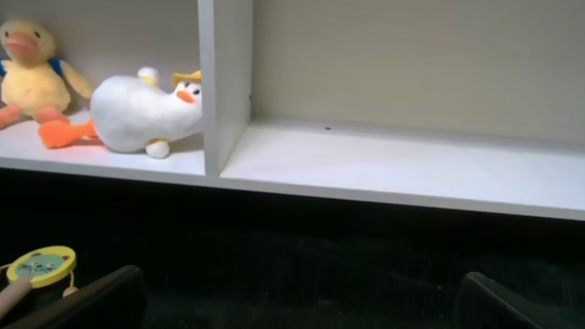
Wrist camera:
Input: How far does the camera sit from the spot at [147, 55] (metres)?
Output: I'd say 0.432 metres.
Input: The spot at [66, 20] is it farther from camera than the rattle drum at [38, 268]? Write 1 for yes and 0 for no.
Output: 1
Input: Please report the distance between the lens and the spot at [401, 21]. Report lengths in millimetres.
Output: Approximately 414 millimetres.
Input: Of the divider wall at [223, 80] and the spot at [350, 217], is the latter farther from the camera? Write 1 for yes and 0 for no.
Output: 1
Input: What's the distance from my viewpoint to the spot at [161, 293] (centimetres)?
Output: Somewhere near 29.8 centimetres.
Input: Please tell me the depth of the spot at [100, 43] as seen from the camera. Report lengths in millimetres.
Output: Roughly 429 millimetres from the viewpoint.
